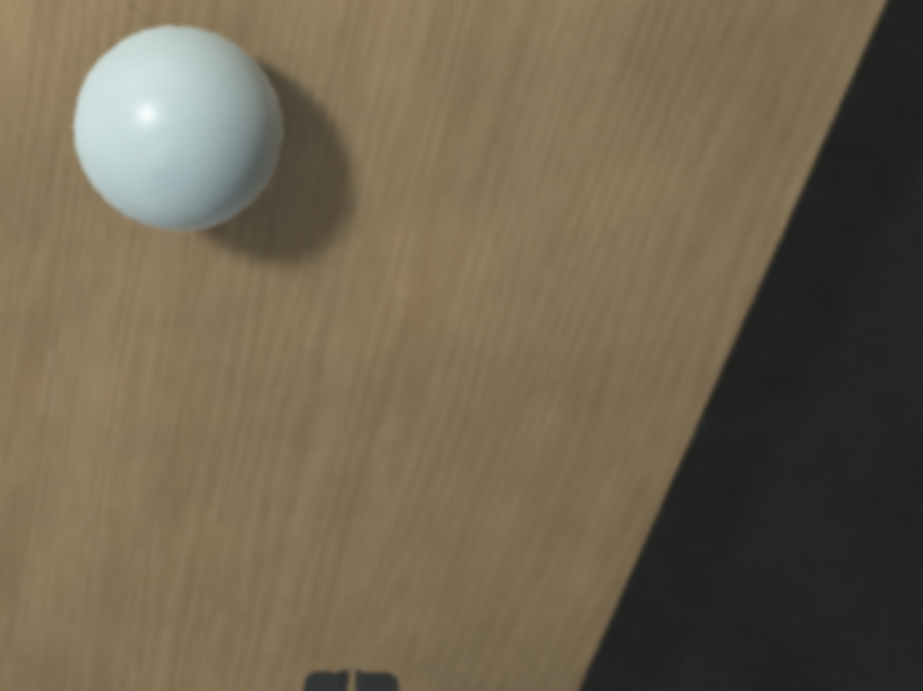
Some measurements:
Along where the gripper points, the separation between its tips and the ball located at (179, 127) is 8.3 centimetres.
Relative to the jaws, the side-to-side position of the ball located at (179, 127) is 3.3 centimetres to the left.
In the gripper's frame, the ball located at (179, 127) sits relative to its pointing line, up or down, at 4.7 centimetres up.
